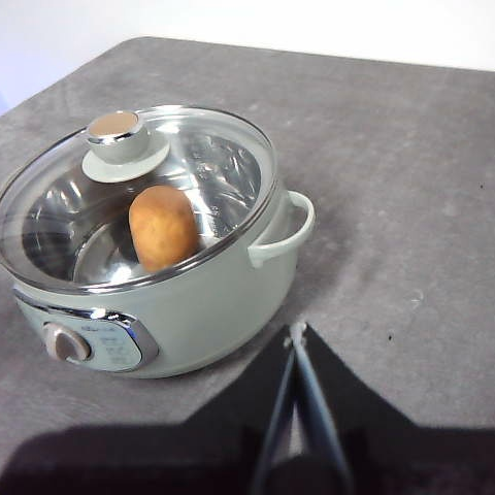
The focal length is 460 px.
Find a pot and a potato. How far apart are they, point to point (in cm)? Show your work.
Pot: at (105, 315), depth ≈ 33.0 cm
Potato: at (162, 224), depth ≈ 40.9 cm
Offset in the image plane ≈ 7.0 cm
Depth offset = 40.9 - 33.0 = 7.9 cm
Straight-line distance = √(offset in the image plane² + depth offset²) = √(7.0² + 7.9²) = 10.6 cm
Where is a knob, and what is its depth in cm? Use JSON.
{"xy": [64, 344], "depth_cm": 34.6}
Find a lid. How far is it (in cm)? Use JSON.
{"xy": [62, 237], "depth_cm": 43.5}
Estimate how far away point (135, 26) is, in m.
1.020
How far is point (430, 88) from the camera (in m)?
0.717
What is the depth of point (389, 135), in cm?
64.2
